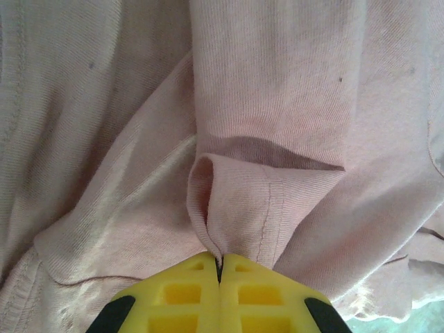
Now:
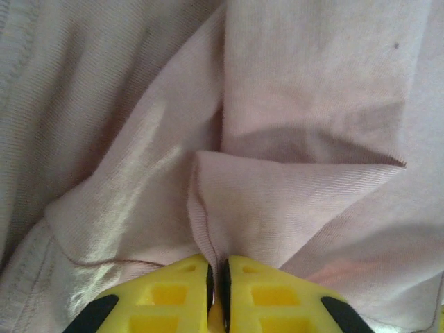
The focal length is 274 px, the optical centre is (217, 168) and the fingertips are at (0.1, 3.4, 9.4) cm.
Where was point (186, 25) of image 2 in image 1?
[149, 81]
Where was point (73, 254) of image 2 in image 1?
[58, 277]
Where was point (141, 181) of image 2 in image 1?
[115, 212]
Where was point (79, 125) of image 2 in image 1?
[60, 171]
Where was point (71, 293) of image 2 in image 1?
[57, 308]
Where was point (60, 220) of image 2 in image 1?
[46, 249]
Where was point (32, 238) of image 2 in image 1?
[24, 264]
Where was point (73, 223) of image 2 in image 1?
[57, 252]
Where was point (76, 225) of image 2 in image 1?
[59, 253]
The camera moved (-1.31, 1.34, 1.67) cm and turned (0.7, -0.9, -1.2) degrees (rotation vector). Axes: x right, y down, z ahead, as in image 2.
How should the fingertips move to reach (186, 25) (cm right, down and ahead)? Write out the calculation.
Same point in image 1: (149, 81)
Lens distortion: small
Without the rotation = (149, 81) rotated by (-0.7, 0.9, 1.2) degrees = (156, 84)
Disparity in y = 84 - 25 = 59 px
Pixels from centre = 84 - 168 = -84 px
Depth = (focal length · move down - pixels from centre · move ahead) / disparity = (274 · 1.34 - (-84) · 1.67) / 59 = (367.16 - (-140.28)) / 59 = 507.44 / 59 = 8.6 cm
Right of the camera = (x - centre x) · depth / focal length = (186 - 217) · 8.6 / 274 = -1.0 cm
Down from the camera = (y - centre y) · depth / focal length = (25 - 168) · 8.6 / 274 = -4.5 cm
Offset = (right, down, depth) - fingertips = (-1.0, -4.5, 8.6) - (0.1, 3.4, 9.4) = (-1.1, -7.9, -0.8) cm
If I closed now, would that point be between the fingertips? no
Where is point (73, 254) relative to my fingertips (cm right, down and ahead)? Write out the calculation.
Same point in image 1: (58, 277)
Lens distortion: small
Without the rotation = (58, 277) rotated by (-0.7, 0.9, 1.2) degrees = (61, 277)
Disparity in y = 277 - 254 = 23 px
Pixels from centre = 277 - 168 = 109 px
Depth = (focal length · move down - pixels from centre · move ahead) / disparity = (274 · 1.34 - 109 · 1.67) / 23 = (367.16 - 182.03) / 23 = 185.13 / 23 = 8.0 cm
Right of the camera = (x - centre x) · depth / focal length = (73 - 217) · 8.0 / 274 = -4.2 cm
Down from the camera = (y - centre y) · depth / focal length = (254 - 168) · 8.0 / 274 = 2.5 cm
Offset = (right, down, depth) - fingertips = (-4.2, 2.5, 8.0) - (0.1, 3.4, 9.4) = (-4.3, -0.9, -1.4) cm
If I closed now, would that point be between the fingertips? maybe
